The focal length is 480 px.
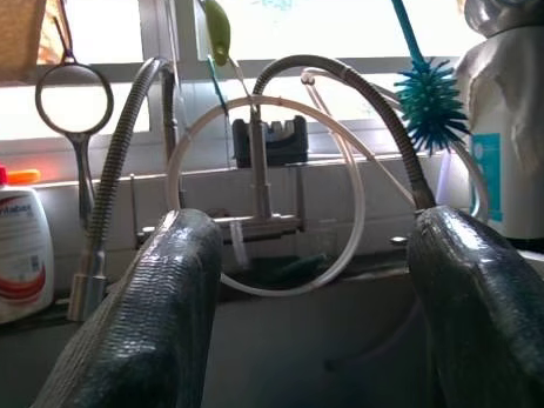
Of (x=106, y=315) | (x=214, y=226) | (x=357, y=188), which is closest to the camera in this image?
(x=106, y=315)

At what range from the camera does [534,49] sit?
0.476 m

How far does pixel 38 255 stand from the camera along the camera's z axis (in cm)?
48.0

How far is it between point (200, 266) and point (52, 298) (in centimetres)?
47.9

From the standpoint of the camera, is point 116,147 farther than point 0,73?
No

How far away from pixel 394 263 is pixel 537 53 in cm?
27.5

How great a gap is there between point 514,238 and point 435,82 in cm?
20.8

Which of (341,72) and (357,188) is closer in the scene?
(341,72)

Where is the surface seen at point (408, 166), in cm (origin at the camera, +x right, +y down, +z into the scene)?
(11.8, -3.2, 40.5)

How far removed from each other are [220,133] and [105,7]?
20.0 cm

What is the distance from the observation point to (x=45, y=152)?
22.59 inches

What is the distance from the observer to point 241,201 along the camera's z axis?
21.86 inches

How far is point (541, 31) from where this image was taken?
0.478m

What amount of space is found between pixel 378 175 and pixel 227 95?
8.47 inches

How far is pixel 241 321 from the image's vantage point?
1.683 ft

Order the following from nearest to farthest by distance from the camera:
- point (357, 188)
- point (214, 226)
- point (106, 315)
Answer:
1. point (106, 315)
2. point (214, 226)
3. point (357, 188)

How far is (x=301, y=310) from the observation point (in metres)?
0.529

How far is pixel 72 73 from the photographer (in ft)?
1.669

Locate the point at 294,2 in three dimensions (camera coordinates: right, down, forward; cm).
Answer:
(3.0, -27.0, 63.6)

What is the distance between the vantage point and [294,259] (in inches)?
21.50

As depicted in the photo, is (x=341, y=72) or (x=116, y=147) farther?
(x=341, y=72)

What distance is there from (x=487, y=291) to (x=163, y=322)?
4.6 centimetres

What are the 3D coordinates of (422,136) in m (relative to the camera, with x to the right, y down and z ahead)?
(0.136, -0.061, 0.426)
